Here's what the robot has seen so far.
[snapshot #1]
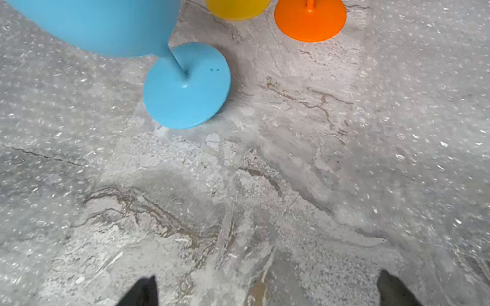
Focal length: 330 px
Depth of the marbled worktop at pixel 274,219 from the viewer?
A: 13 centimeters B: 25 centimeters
B
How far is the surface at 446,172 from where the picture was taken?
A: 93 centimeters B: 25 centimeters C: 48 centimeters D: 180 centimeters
B
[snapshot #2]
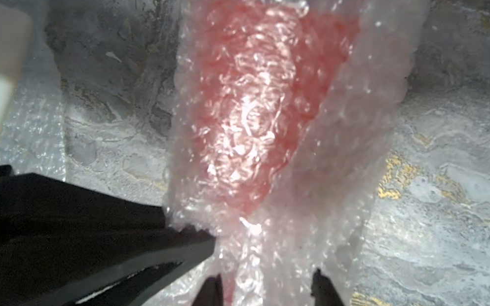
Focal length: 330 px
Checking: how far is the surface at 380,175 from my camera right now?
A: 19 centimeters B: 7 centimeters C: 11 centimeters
A
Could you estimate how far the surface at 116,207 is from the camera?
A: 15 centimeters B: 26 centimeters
A
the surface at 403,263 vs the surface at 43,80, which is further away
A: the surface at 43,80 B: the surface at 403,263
A
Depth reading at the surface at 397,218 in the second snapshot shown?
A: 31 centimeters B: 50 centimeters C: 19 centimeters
C
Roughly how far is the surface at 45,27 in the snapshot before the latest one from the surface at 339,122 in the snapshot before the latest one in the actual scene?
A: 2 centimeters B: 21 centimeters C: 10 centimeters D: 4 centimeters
B
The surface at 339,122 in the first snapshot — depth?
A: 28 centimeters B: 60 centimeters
A
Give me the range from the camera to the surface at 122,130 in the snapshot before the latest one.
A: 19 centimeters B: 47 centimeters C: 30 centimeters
C
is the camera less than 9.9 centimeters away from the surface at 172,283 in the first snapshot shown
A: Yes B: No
B
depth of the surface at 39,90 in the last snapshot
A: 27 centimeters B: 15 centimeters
A
